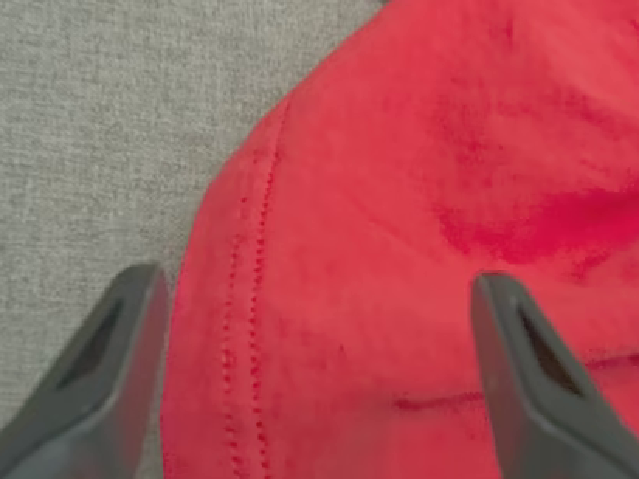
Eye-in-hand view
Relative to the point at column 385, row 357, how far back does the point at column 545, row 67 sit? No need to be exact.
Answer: 4 cm behind.
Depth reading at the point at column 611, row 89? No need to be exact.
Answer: The camera is 18 cm from the point at column 611, row 89.
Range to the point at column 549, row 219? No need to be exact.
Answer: Estimated at 17 cm.
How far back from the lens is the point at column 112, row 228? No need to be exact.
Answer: Roughly 16 cm from the viewpoint.
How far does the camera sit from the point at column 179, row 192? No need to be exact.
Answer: That's 16 cm.
